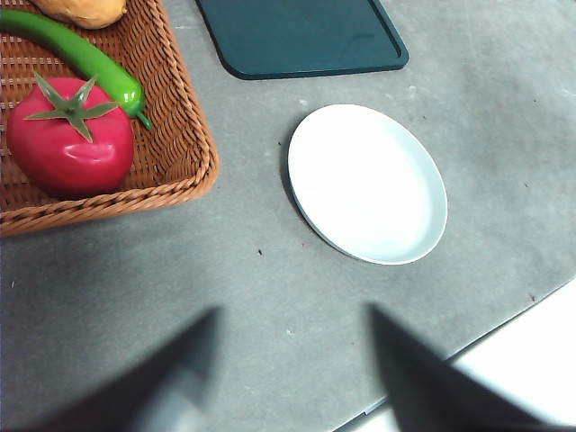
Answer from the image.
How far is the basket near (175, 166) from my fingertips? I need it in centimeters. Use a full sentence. Measured at the fingertips, my distance to the basket near (175, 166) is 23.9 centimeters.
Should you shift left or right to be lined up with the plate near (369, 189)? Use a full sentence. Relative to my fingers, the plate near (369, 189) is on my right.
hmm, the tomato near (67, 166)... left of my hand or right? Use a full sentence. Aligning the TCP with the tomato near (67, 166) requires a shift to the left.
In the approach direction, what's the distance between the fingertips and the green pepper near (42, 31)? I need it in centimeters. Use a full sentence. Moving straight along its axis, the tool tip reaches the level of the green pepper near (42, 31) after 25.5 centimeters.
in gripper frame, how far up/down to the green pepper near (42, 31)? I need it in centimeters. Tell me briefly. The gripper should go 9.6 centimeters up.
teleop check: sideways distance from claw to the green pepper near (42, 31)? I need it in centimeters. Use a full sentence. The off-center distance of the green pepper near (42, 31) from the gripper centerline is 20.4 centimeters to the left.
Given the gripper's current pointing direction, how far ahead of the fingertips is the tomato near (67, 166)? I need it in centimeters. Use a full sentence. Only counting the approach direction, the tomato near (67, 166) is forward of the fingertip plane by 14.4 centimeters.
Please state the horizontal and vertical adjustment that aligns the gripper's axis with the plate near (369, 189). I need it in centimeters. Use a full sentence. Move the gripper 7.8 centimeters to the right and 5.4 centimeters down.
